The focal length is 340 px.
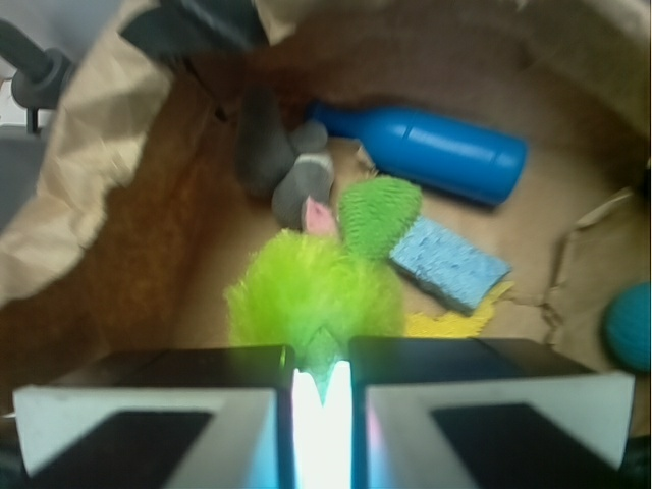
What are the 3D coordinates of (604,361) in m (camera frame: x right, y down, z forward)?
(0.138, 0.052, 0.144)

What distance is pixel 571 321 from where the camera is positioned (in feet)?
0.49

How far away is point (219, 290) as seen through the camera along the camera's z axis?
177 millimetres

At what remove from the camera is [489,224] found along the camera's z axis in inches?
6.44

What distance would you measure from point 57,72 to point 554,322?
325 millimetres

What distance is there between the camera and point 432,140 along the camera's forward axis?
159 millimetres

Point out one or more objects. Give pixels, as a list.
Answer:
- yellow cloth (448,321)
- green animal (311,295)

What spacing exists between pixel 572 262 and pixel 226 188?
18.0cm

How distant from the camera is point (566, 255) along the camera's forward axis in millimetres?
155

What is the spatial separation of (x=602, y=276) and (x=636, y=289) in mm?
17

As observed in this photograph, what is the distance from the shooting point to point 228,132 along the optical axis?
0.624 feet

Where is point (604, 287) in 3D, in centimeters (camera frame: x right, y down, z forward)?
(13.9, 1.8, 14.8)

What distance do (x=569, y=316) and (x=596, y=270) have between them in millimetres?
26

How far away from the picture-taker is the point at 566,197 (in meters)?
0.16

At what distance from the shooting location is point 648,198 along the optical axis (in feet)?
0.50
